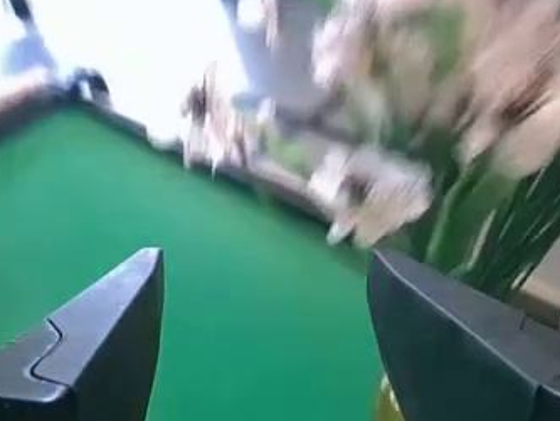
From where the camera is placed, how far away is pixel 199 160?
0.626 m

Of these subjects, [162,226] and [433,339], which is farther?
[162,226]

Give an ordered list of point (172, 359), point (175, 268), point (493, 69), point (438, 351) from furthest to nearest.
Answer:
point (175, 268), point (172, 359), point (493, 69), point (438, 351)

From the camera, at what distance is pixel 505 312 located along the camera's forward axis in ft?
0.267

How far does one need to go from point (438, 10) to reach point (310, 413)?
0.939 ft

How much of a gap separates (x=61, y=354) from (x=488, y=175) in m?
0.163

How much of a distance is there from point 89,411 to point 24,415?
17mm

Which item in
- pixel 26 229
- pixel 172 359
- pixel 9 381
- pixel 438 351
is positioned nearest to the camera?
pixel 9 381

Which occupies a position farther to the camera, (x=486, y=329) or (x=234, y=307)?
(x=234, y=307)

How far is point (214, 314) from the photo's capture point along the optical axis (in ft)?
1.484

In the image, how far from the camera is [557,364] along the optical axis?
0.221 feet

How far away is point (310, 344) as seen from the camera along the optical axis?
0.417 m

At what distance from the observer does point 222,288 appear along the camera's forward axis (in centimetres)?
47.3

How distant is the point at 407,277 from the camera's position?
9.5 cm

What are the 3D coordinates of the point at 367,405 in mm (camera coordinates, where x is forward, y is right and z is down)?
(375, 57, 128)

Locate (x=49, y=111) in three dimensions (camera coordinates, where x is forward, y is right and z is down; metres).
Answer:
(0.797, -0.350, -0.149)

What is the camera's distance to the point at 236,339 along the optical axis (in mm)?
430

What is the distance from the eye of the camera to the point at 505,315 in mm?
80

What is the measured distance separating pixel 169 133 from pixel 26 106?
0.964ft

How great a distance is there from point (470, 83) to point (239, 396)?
0.287 m

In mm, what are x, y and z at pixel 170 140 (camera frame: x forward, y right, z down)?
(654, -133, -85)

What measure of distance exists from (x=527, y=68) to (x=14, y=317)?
463mm

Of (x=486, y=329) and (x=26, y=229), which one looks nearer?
(x=486, y=329)
